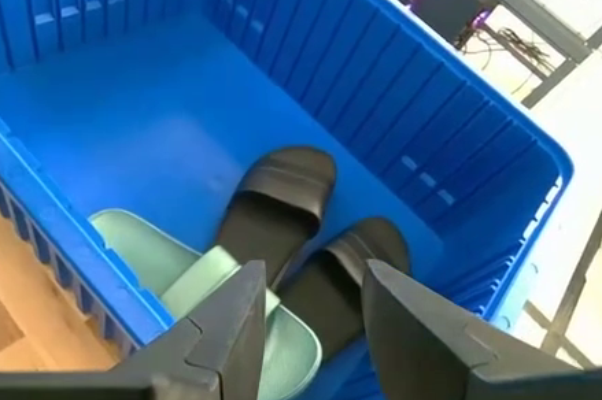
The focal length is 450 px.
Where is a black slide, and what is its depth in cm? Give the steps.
Location: (274, 214)
Opposite edges: (242, 179), (315, 233)
Span in pixels = √((315 − 242)² + (233 − 179)²) = 91 px
Actual span ≈ 10.0 cm
Depth = focal length × actual span / span in pixels = 450 × 10.0 / 91 = 49.5 cm
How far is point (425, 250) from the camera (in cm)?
58.4
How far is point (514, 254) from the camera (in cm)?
36.6
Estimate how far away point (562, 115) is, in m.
3.557
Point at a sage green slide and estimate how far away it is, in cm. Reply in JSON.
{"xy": [202, 270], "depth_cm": 37.8}
